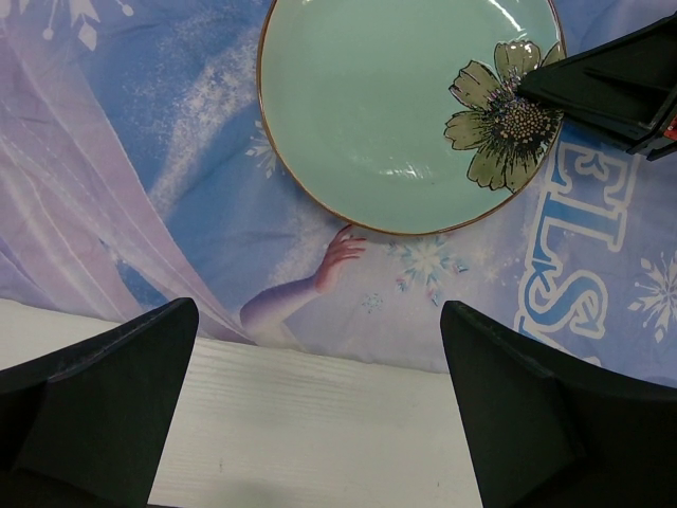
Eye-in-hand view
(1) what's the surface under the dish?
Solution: A printed blue and purple cloth or sheet
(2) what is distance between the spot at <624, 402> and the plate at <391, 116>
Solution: approx. 262 mm
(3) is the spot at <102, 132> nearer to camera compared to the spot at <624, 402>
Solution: no
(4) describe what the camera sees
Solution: A pale green-blue plate with a flower design sits on a snowflake-patterned cover over a whitish surface, with black gripper jaws at the bottom and another black tool-like part reaching in over the plate from the right.
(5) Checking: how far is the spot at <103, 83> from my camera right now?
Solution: approx. 274 mm
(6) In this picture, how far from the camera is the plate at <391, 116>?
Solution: approx. 289 mm
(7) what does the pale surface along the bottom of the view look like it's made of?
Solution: It looks like white-painted or pale wood.
